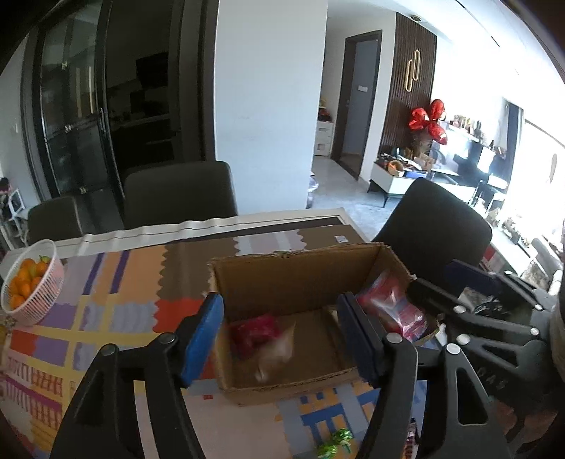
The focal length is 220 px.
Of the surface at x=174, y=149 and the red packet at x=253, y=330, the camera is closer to the red packet at x=253, y=330.
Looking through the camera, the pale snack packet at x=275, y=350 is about 286 mm away.
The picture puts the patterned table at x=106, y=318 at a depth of 298 mm.
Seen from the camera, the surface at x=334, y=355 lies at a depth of 294 mm.
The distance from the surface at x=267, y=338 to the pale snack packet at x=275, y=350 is 22 mm.
